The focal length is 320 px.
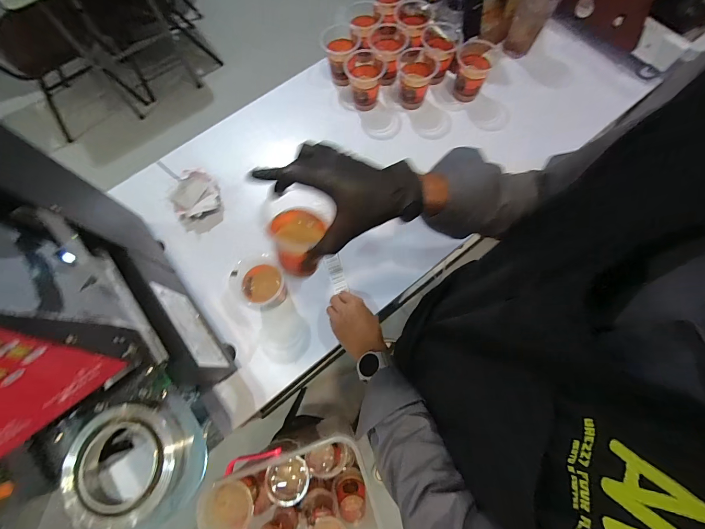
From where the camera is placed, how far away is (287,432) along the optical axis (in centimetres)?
93.5

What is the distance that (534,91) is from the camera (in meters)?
0.779

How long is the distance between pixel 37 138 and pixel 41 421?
7.758 feet

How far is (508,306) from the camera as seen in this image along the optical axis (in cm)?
30.8

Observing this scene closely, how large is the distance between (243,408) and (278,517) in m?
0.364

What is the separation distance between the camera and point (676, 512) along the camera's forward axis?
0.147m

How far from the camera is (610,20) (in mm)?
759

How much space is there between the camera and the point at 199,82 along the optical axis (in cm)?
197.8

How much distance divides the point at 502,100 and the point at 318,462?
0.925 m

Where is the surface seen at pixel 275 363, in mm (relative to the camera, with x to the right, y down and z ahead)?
(-147, 189, 605)

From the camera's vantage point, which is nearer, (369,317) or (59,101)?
(369,317)

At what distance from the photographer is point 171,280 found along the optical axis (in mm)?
565

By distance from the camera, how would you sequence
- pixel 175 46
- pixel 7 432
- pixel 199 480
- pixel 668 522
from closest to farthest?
pixel 668 522 → pixel 7 432 → pixel 199 480 → pixel 175 46

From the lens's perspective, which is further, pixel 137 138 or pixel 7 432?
pixel 137 138

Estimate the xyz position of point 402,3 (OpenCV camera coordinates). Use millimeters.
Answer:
(116, -606, 738)

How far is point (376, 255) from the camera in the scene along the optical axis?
2.152 feet

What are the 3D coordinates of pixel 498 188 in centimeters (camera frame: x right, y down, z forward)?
(18.0, -9.3, 38.9)

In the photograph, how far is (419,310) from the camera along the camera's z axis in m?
0.588

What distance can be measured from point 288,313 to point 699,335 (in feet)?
1.837

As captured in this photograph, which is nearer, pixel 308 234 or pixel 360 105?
pixel 308 234

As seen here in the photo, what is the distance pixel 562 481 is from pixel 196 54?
2.415 metres

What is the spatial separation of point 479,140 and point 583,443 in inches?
27.61

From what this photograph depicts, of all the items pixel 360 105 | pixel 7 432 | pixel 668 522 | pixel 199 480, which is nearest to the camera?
pixel 668 522
